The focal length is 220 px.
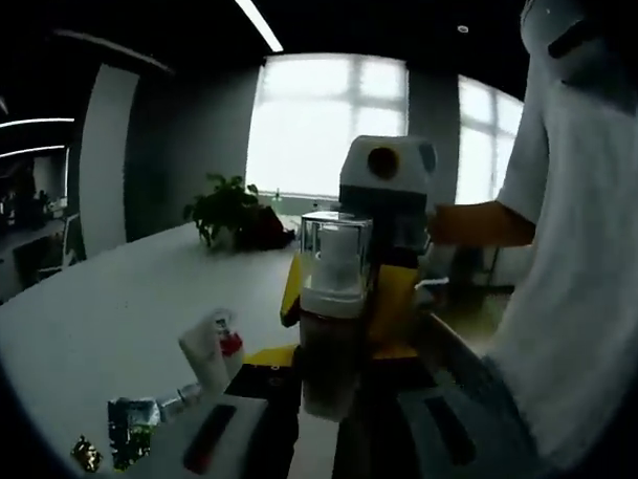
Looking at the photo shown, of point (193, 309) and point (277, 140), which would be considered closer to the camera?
point (193, 309)

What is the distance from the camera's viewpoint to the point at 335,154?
229.4 cm

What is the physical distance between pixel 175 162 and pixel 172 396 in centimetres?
306.2

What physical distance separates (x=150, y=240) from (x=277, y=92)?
7.049ft

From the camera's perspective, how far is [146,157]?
2404mm

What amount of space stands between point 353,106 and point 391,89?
0.50 meters

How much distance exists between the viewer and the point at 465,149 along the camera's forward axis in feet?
6.54

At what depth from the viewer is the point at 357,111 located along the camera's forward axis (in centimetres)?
212.2

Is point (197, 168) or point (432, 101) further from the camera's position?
point (197, 168)

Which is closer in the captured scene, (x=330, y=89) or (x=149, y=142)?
(x=330, y=89)

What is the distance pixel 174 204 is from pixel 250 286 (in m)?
2.65

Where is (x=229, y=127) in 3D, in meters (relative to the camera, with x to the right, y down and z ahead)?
(-1.084, -1.354, 2.286)

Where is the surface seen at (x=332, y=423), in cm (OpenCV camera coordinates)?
(2.0, 28.3, 25.2)

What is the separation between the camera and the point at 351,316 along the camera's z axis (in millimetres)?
85

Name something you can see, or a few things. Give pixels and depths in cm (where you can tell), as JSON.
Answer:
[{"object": "white table", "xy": [108, 322]}, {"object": "white tube", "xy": [207, 343], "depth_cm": 21.0}, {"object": "potted plant", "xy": [226, 209], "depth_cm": 91.7}, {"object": "green sachet", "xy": [133, 418]}]

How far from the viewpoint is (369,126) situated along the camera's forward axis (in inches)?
84.68

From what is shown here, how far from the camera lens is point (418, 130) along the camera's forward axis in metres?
2.04

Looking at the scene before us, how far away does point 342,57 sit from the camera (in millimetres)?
1938
